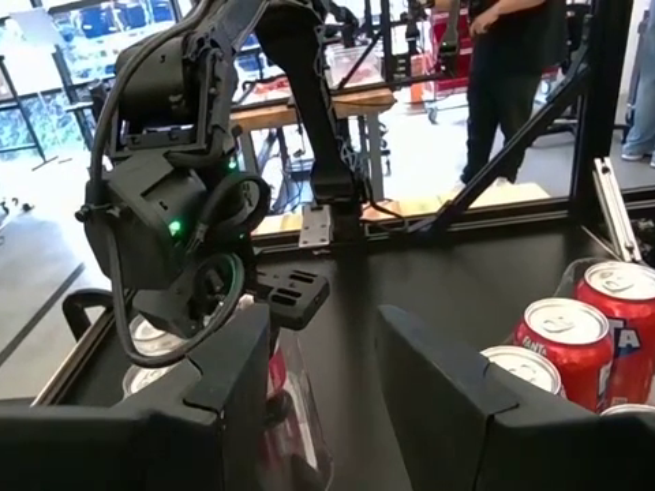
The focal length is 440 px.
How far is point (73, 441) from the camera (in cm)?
3.5
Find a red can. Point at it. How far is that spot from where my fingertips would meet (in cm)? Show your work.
Where the fingertips would meet: at (325, 327), depth ≈ 11.0 cm
Red can: at (624, 288), depth ≈ 35.4 cm
Ahead = object depth − fingertip depth = 35.4 − 11.0 = 24.4 cm
Right of the fingertips ≈ 26.5 cm
Down from the fingertips ≈ 1.2 cm
Total distance = √(ahead² + right² + down²) = √(24.4² + 26.5² + 1.2²) = 36.0 cm
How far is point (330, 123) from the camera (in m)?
0.59
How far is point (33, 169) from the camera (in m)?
4.69
